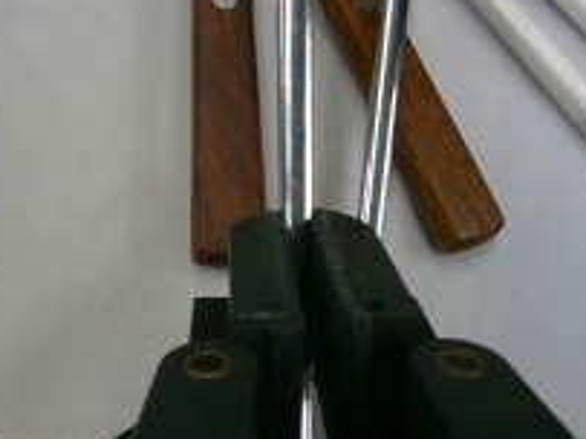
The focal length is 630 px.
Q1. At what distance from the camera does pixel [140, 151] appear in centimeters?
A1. 14.2 centimeters

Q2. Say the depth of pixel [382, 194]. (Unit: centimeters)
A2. 13.8 centimeters

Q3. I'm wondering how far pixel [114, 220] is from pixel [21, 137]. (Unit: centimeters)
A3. 2.9 centimeters

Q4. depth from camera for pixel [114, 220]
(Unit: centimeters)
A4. 13.8 centimeters

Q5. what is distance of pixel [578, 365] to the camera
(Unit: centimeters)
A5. 15.0 centimeters

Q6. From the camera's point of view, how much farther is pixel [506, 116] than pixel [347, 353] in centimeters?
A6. 8.3 centimeters

